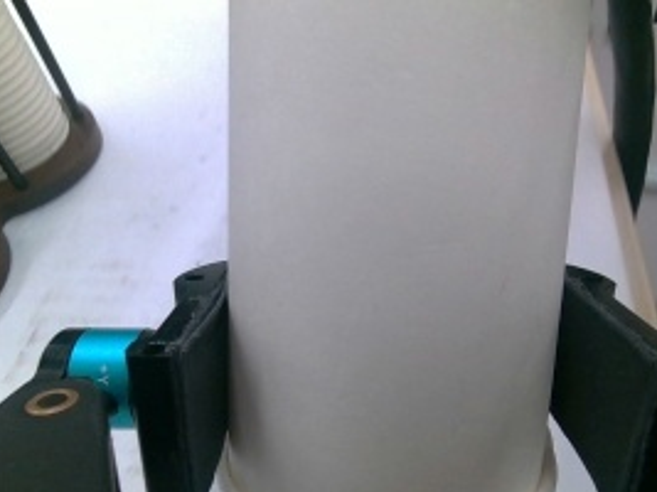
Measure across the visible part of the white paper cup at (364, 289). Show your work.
Physical size ≈ 5.2 cm
Endpoints: (229, 288), (561, 292)
Size in the image = √((561 - 229)² + (292 - 288)²) = 332 px
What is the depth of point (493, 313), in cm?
7.6
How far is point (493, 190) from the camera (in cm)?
7.1
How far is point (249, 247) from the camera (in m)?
0.081
